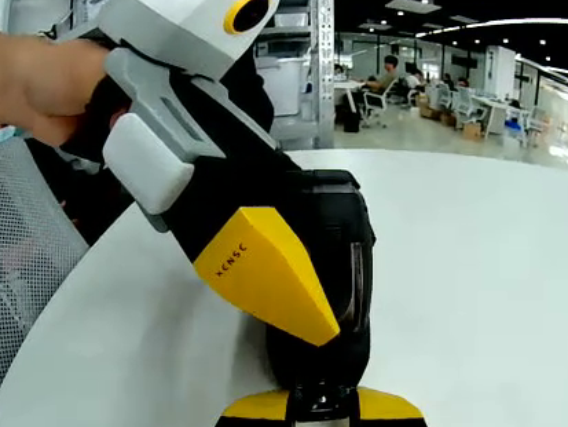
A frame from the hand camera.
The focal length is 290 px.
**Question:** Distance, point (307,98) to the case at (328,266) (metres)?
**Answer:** 1.151

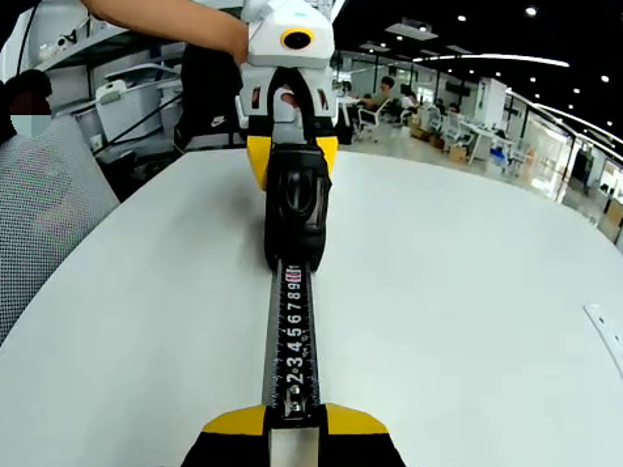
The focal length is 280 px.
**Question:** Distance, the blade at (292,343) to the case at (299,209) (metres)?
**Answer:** 0.089

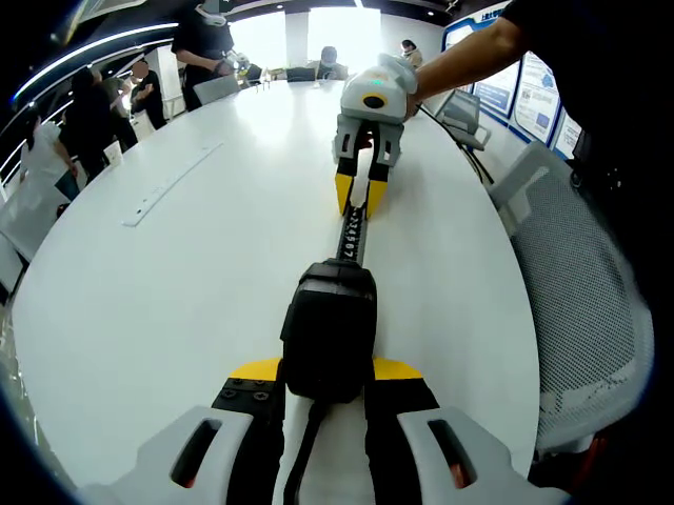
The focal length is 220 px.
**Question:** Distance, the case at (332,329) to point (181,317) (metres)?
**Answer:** 0.179

